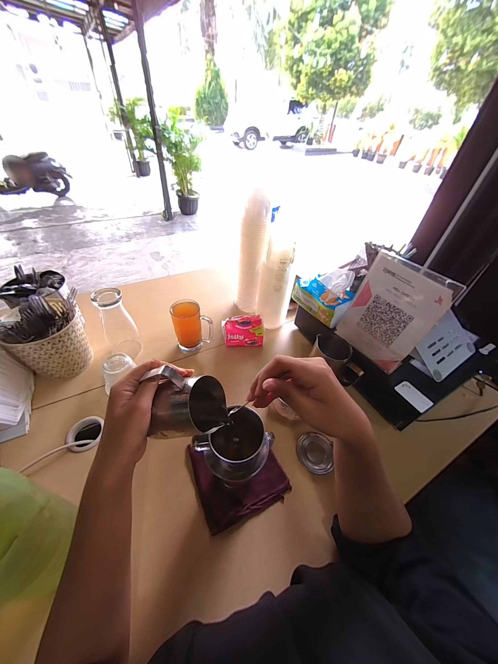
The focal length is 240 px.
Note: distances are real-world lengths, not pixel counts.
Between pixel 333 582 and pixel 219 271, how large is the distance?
0.908m

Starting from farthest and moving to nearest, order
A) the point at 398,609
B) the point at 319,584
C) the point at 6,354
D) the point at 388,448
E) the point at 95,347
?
the point at 95,347 → the point at 388,448 → the point at 6,354 → the point at 319,584 → the point at 398,609

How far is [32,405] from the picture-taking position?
0.490 m

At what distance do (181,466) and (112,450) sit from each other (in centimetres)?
22.5

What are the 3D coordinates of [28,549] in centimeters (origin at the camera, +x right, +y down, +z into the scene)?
(-22.0, 21.8, 23.5)

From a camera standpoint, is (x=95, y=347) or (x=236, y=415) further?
(x=95, y=347)

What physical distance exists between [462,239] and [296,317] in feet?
1.869

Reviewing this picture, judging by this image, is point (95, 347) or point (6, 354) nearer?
point (6, 354)

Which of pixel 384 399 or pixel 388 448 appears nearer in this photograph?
pixel 384 399

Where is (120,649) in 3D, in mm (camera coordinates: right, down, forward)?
(-137, 339, 252)

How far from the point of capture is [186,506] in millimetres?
394

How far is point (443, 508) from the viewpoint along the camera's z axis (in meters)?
0.648

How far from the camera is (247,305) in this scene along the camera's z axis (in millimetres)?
732

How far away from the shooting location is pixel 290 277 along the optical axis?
24.41 inches

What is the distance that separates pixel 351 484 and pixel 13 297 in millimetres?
736

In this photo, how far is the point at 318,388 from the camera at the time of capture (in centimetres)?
23.4

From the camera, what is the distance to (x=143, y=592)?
0.322 m

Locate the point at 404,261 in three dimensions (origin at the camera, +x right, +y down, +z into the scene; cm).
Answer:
(28.2, -12.7, 42.6)

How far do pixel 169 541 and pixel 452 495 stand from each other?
0.770m

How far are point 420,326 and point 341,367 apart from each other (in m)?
0.165

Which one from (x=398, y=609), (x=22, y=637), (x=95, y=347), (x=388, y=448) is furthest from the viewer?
(x=95, y=347)

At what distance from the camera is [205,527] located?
0.377 metres

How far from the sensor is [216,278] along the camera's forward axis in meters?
0.903
